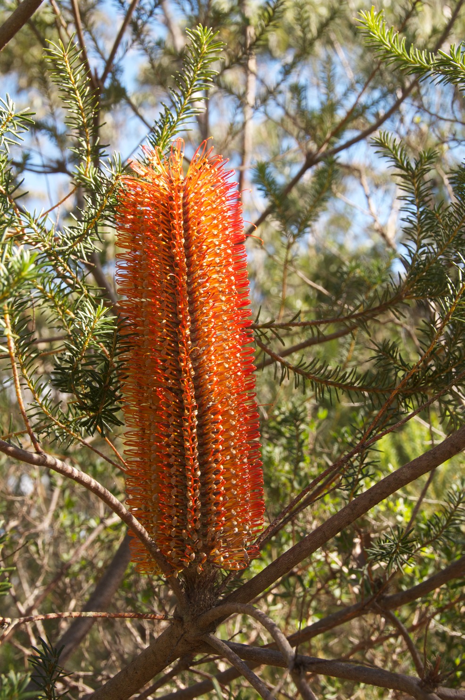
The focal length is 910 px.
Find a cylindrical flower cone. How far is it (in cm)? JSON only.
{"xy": [190, 364], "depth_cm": 41.2}
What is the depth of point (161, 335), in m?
0.412
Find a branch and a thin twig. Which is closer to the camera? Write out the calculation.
Branch: at (96, 601), depth ≈ 64.4 cm
Thin twig: at (405, 638), depth ≈ 48.4 cm
Compare the depths: 48.4 < 64.4
Closer: thin twig
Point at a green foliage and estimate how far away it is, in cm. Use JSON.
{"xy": [77, 105], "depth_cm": 45.4}
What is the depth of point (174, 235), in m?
0.417
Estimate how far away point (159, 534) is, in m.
0.408
